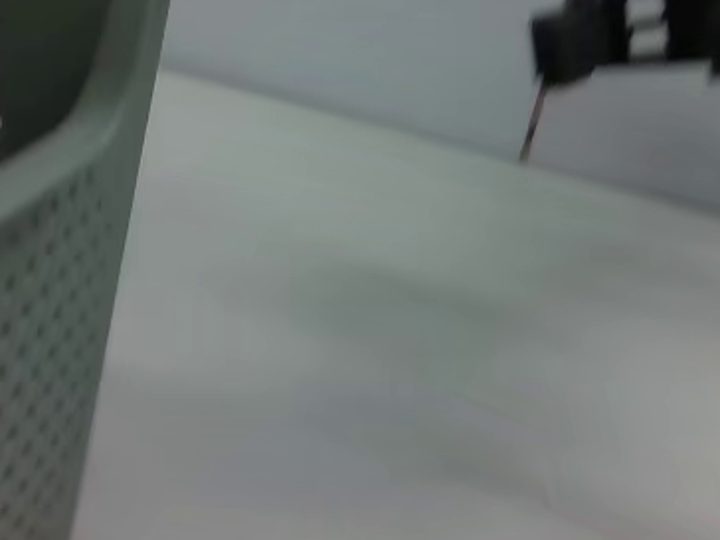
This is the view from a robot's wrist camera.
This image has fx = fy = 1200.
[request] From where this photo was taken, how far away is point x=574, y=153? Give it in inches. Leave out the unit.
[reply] 33.0
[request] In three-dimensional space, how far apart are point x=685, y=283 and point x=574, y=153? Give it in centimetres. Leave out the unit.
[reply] 17.9
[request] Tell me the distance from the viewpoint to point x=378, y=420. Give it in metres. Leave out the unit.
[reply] 0.475
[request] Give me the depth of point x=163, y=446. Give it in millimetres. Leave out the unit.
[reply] 424
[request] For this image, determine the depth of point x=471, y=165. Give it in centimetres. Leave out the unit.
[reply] 80.8
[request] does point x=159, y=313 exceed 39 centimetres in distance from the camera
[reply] yes
